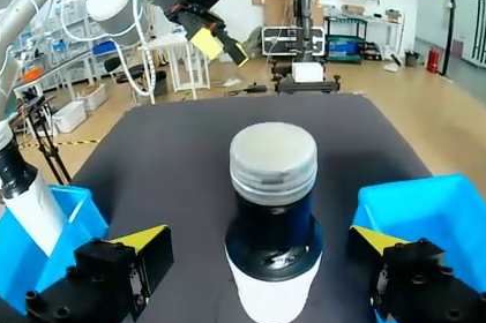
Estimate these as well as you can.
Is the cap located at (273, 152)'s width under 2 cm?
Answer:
no
